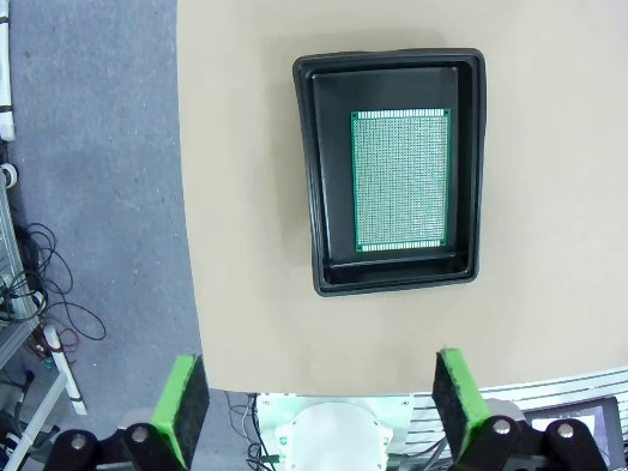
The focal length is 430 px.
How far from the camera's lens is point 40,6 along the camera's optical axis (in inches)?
40.51

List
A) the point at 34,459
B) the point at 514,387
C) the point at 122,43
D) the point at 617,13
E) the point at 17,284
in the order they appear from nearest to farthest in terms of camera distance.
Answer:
the point at 617,13
the point at 514,387
the point at 122,43
the point at 17,284
the point at 34,459

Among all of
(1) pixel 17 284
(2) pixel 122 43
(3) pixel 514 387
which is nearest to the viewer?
(3) pixel 514 387

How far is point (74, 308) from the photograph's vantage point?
4.899 ft

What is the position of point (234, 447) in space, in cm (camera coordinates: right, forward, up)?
(-36.2, 177.0, -95.9)

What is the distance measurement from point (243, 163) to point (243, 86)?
0.063 meters

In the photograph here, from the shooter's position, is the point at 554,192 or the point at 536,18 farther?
the point at 554,192

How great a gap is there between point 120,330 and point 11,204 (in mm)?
639

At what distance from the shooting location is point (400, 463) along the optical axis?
2.100 ft

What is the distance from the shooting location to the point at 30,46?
1.083 metres

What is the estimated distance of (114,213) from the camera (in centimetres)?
132.8

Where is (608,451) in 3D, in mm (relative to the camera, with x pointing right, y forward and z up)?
(540, 591, -402)

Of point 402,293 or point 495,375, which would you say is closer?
point 402,293

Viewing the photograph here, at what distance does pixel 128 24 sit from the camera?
1076 millimetres

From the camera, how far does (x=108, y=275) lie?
142.5 centimetres

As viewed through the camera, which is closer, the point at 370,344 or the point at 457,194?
the point at 457,194

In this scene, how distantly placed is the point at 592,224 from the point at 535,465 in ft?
1.174

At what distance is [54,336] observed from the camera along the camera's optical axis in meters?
1.531

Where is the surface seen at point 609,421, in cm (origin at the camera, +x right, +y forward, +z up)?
(55.8, 62.8, -35.6)

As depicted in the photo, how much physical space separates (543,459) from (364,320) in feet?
1.051

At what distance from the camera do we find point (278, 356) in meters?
0.425

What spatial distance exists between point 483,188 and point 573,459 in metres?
0.300

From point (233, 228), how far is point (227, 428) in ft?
5.300
